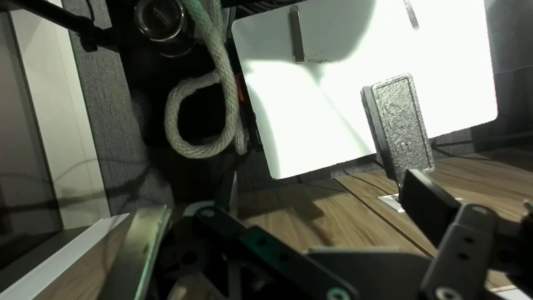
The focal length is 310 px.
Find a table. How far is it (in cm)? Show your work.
Pixel: (282, 125)
Edges: (250, 101), (487, 38)
Span in pixels = √((487 − 250)² + (101 − 38)²) = 245 px
Physical span ≈ 29.8 cm
Depth = focal length × physical span / span in pixels = 310 × 29.8 / 245 = 37.7 cm
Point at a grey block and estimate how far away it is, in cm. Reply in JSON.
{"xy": [403, 120], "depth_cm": 36.2}
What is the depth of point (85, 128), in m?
1.29
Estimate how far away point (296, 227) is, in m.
0.89
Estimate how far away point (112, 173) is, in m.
1.33
